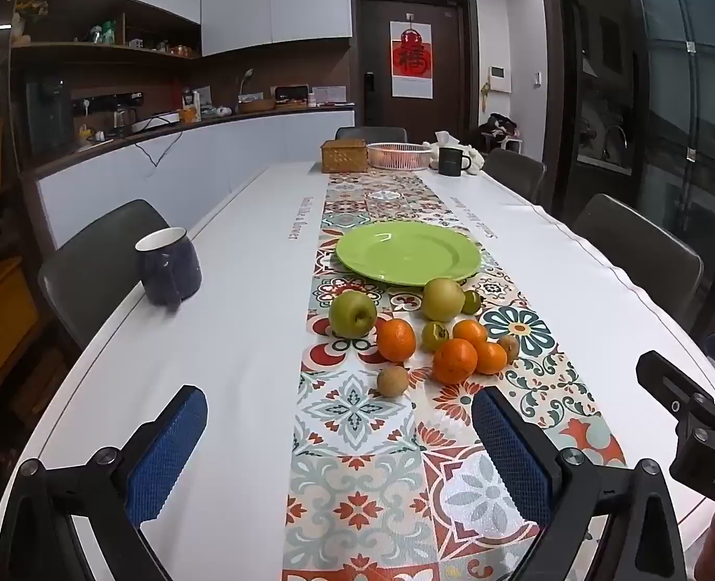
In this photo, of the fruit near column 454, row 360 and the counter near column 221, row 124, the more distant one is the counter.
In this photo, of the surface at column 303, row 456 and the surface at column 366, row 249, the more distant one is the surface at column 366, row 249.
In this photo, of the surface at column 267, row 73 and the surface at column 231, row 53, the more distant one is the surface at column 267, row 73.
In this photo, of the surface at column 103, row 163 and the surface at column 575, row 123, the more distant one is the surface at column 575, row 123.
